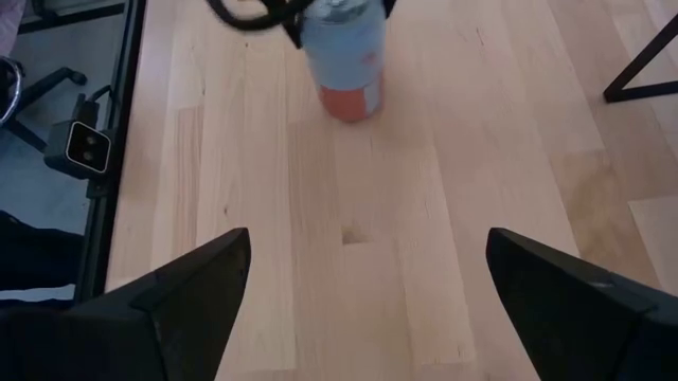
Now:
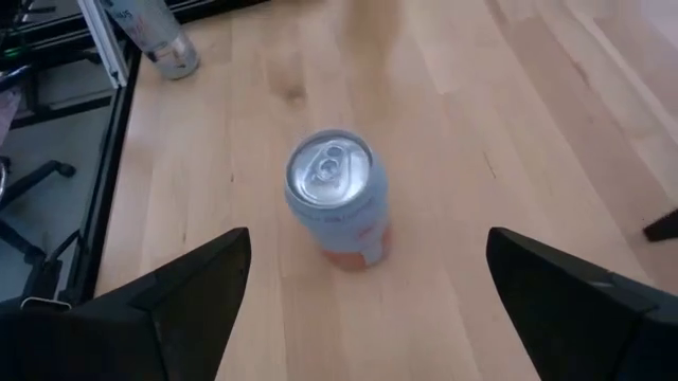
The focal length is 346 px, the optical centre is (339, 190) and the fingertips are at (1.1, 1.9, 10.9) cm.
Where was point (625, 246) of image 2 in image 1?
[586, 106]
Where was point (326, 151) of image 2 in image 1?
out of view
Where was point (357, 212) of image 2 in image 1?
[363, 18]
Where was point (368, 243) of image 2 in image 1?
[368, 78]
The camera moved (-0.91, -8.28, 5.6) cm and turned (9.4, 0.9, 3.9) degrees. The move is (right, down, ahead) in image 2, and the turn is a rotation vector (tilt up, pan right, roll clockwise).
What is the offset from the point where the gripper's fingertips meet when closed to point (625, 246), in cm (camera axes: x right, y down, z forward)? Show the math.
Match in image 1: (586, 106)
Lens distortion: small
With the camera's turn undone = (586, 106) rotated by (-9.4, -0.9, -3.9) degrees = (567, 149)
Shift in y = 149 - 246 = -97 px
Pixels from centre = 149 - 190 = -41 px
Depth = (focal length * move down - pixels from centre * move ahead) / shift = (346 * (-8.28) - (-41) * 5.6) / (-97) = (-2864.88 - (-229.6)) / (-97) = -2635.28 / (-97) = 27.2 cm
Right of the camera ~ 22.8 cm
Down from the camera ~ 4.4 cm
From the fingertips = (right, down, depth) - fingertips = (22.8, 4.4, 27.2) - (1.1, 1.9, 10.9) = (21.7, 2.5, 16.3) cm
Between the fingers? no
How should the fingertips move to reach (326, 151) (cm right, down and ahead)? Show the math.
Match in image 1: out of view, so can't triangulate
Estimated depth ~ 21.2 cm
Right of the camera = (x - centre x) * depth / focal length = (326 - 339) * 21.2 / 346 = -0.8 cm
Down from the camera = (y - centre y) * depth / focal length = (151 - 190) * 21.2 / 346 = -2.4 cm
From the fingertips = (right, down, depth) - fingertips = (-0.8, -2.4, 21.2) - (1.1, 1.9, 10.9) = (-1.9, -4.3, 10.3) cm
Between the fingers? no
